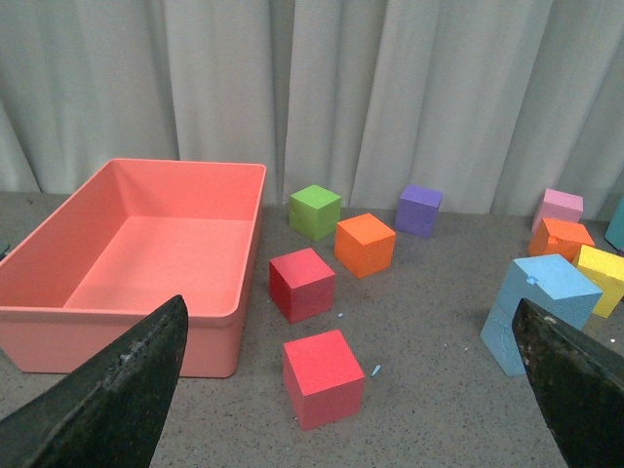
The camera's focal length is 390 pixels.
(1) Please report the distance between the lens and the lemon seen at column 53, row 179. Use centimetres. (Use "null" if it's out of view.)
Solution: null
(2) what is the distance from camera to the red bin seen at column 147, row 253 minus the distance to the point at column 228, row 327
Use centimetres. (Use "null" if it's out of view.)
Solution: 22.6
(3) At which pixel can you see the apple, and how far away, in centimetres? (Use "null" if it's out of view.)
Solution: null
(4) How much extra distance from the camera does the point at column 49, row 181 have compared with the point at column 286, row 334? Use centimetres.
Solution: 26.8
